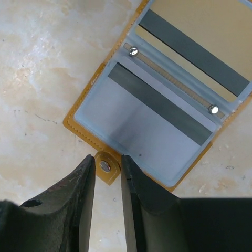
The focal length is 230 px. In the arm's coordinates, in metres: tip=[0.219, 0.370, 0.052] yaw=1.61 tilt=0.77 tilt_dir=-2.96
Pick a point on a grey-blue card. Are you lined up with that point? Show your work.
Grey-blue card: pixel (139, 126)
Going straight down, the gripper lands at: (114, 148)
Offset right in the image: about 0.019 m
Offset up in the image: about 0.019 m
Image right, in the arm's axes = (cos(yaw), sin(yaw)) = (cos(1.61), sin(1.61)) = (-0.039, 0.999)
Image up, in the arm's axes = (-sin(yaw), cos(yaw)) = (-0.999, -0.039)
Move = offset right * image right + offset up * image up = 0.019 * (-0.039, 0.999) + 0.019 * (-0.999, -0.039) = (-0.020, 0.018) m
Goal = tip + move = (0.219, 0.370) + (-0.020, 0.018) = (0.199, 0.388) m
Distance to move = sqrt((-0.020)^2 + 0.018^2) = 0.027 m
Lined up (within 0.02 m)? 0.027 >= 0.02, so no
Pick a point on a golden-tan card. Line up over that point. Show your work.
Golden-tan card: pixel (217, 31)
Going straight down, the gripper lands at: (114, 148)
Offset right in the image: about 0.070 m
Offset up in the image: about 0.085 m
Image right, in the arm's axes = (cos(yaw), sin(yaw)) = (cos(1.61), sin(1.61)) = (-0.039, 0.999)
Image up, in the arm's axes = (-sin(yaw), cos(yaw)) = (-0.999, -0.039)
Move = offset right * image right + offset up * image up = 0.070 * (-0.039, 0.999) + 0.085 * (-0.999, -0.039) = (-0.088, 0.067) m
Goal = tip + move = (0.219, 0.370) + (-0.088, 0.067) = (0.131, 0.437) m
Distance to move = sqrt((-0.088)^2 + 0.067^2) = 0.111 m
Lined up before moving (within 0.02 m)? 0.111 >= 0.02, so no
